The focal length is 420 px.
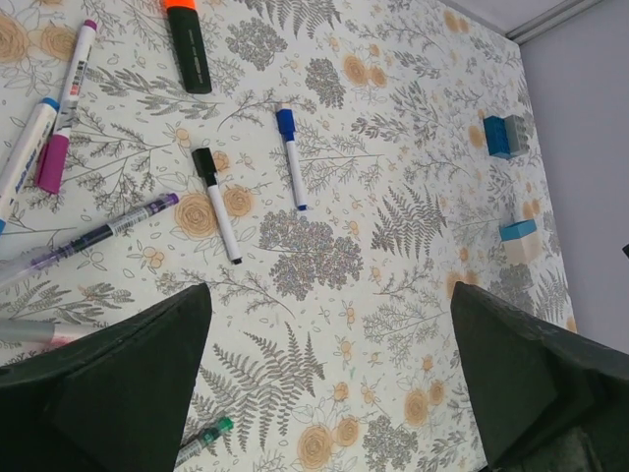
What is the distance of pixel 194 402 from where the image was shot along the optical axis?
13.20 inches

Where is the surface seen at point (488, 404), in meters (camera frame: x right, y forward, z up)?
(0.047, 0.110, -0.045)

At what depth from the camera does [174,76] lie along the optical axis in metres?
0.378

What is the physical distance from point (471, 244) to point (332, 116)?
0.287 metres

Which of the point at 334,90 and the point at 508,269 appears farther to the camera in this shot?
the point at 508,269

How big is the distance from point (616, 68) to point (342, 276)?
27.28 inches

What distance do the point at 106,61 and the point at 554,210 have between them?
0.813 metres

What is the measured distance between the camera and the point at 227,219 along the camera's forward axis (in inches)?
14.65

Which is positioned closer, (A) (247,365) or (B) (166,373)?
(B) (166,373)

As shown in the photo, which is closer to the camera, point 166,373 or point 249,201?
point 166,373

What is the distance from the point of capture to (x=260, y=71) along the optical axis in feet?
1.433

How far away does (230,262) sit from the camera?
1.235ft

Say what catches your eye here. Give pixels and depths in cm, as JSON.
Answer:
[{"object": "chunky black highlighter", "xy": [189, 54], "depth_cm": 37.6}, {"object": "slim black cap", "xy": [204, 162], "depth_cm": 36.8}, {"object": "thin white pen", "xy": [220, 211], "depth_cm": 37.0}, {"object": "blue-capped thin pen", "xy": [291, 157], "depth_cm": 42.7}]

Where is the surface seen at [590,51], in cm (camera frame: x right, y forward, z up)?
(52.5, 77.2, 35.1)

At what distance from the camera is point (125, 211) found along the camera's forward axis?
332mm

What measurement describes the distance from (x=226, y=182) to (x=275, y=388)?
0.628 ft

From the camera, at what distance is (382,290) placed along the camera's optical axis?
19.02 inches

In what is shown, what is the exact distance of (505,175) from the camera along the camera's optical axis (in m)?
0.717
